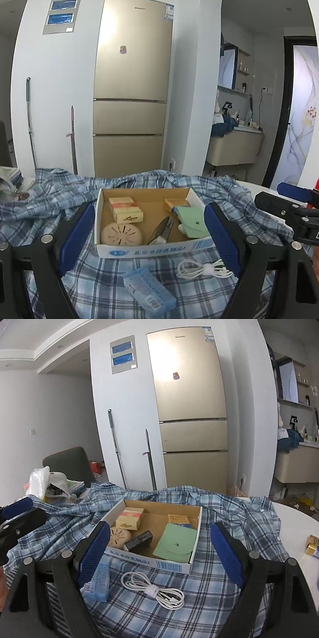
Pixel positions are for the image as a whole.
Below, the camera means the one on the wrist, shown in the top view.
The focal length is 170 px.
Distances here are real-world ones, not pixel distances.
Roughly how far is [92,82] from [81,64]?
22.3cm

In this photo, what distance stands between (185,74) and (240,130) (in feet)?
2.56

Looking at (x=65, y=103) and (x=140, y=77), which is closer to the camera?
(x=140, y=77)

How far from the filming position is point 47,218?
0.973ft

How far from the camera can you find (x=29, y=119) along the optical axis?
4.220 ft

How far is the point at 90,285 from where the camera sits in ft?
0.61

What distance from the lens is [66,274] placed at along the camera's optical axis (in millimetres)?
200

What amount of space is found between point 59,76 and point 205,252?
1.72m

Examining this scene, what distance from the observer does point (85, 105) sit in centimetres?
145.7

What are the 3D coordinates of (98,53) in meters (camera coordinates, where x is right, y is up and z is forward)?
(-0.396, 0.704, 0.909)

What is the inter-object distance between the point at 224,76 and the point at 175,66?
0.80 m

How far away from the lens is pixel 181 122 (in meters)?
1.55

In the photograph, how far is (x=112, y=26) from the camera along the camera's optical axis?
33.73 inches

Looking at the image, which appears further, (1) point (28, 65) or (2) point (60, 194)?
(1) point (28, 65)

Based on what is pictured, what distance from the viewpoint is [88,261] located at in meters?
0.24

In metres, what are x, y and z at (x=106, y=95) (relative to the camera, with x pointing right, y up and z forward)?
(-0.353, 0.428, 1.044)

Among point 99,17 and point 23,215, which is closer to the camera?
point 23,215

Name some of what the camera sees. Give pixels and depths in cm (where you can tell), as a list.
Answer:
- shallow cardboard box [150, 250]: 26.2 cm
- fridge [131, 83]: 106.4 cm
- clear blue case [150, 293]
